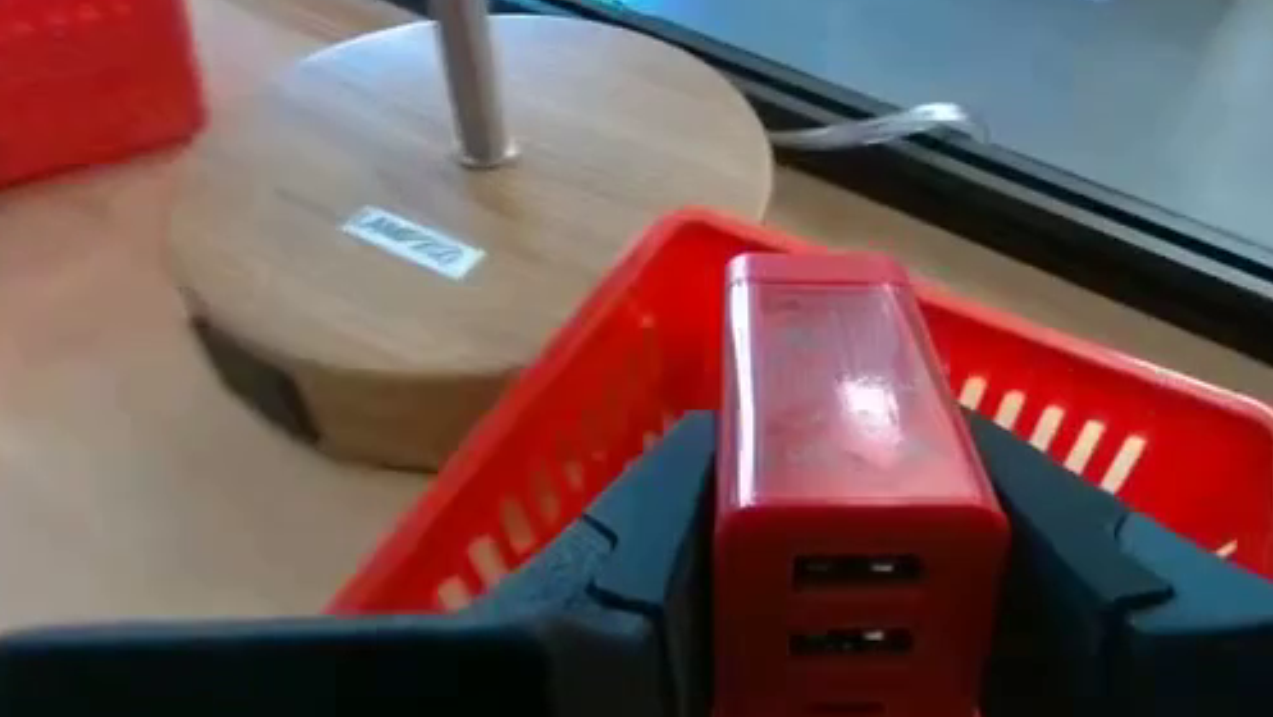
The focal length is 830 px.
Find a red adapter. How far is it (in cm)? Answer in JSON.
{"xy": [851, 390], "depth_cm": 9.0}
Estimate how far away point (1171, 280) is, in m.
0.22
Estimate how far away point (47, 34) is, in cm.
20.4
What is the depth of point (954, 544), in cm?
7.6
